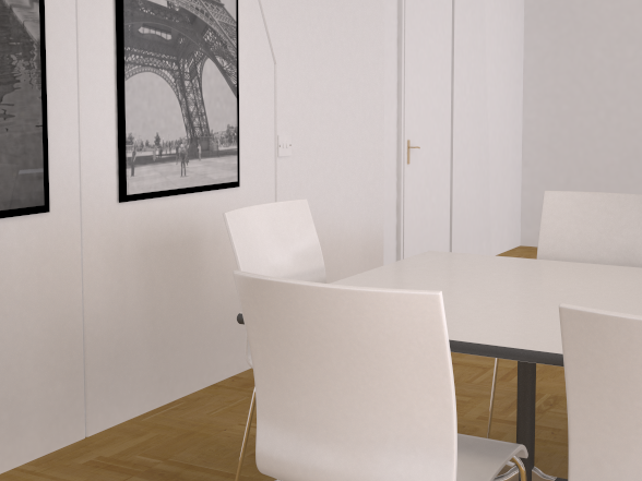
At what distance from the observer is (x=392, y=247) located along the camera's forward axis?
6280mm

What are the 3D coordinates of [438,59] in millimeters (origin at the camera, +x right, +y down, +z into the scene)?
(815, -1261, 6637)

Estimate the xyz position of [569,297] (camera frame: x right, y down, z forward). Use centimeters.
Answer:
(71, 16, 274)

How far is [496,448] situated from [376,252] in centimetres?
350

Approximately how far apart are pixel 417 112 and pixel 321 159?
1504 millimetres

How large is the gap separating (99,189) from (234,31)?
1058mm

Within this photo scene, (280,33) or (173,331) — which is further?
(280,33)

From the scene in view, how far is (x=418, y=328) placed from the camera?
6.08 ft

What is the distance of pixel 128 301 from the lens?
12.9 feet

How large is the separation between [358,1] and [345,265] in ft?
4.84

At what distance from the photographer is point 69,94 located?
357 centimetres

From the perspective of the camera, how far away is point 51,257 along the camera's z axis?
357cm

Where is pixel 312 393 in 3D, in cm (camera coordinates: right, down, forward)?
(-2, 32, 204)

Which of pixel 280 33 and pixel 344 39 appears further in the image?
pixel 344 39

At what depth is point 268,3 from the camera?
181 inches

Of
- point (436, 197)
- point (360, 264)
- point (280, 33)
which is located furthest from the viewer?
point (436, 197)

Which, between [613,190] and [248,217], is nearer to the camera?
[248,217]

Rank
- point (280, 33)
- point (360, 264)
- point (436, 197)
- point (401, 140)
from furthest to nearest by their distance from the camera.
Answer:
point (436, 197) > point (401, 140) > point (360, 264) > point (280, 33)

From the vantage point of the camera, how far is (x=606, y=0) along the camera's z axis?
777 cm

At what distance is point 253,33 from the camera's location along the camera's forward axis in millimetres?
4507

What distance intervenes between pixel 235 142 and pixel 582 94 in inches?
176

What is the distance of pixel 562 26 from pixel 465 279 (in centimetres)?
557

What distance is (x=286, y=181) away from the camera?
4843 millimetres
